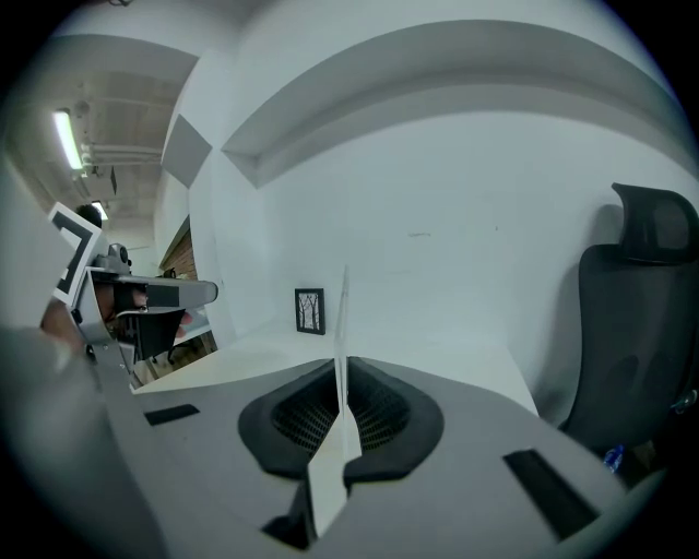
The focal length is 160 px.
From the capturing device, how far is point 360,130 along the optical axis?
364mm

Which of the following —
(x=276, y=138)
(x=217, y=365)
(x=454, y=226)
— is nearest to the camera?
(x=454, y=226)

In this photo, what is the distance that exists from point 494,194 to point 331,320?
0.560m

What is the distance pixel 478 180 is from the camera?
0.902 feet

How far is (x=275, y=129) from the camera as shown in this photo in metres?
0.430

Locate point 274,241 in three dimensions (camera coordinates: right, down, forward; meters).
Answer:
(-0.282, -0.137, 0.596)

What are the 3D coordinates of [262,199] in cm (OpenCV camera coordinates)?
(-34.4, -31.5, 58.6)

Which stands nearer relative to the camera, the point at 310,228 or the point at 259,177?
the point at 310,228

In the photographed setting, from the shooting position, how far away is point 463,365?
30.8 centimetres

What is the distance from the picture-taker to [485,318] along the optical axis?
0.322 metres

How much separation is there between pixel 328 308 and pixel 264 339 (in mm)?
250

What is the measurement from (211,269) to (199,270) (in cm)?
21.3

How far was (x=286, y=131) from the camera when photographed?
0.456 m

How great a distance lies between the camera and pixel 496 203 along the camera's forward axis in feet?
0.880

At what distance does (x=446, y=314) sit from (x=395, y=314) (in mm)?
129

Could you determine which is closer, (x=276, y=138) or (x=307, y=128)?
(x=307, y=128)

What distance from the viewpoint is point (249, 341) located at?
19.78 inches

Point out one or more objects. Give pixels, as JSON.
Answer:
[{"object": "card", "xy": [341, 372]}]
